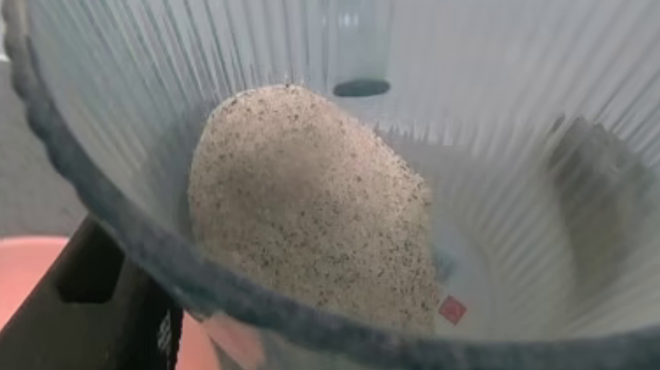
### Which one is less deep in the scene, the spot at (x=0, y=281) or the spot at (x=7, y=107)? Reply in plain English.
The spot at (x=0, y=281), by the look of it.

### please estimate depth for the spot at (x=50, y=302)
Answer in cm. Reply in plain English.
I'd say 7.8 cm.

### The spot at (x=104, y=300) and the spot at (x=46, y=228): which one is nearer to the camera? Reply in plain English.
The spot at (x=104, y=300) is closer to the camera.

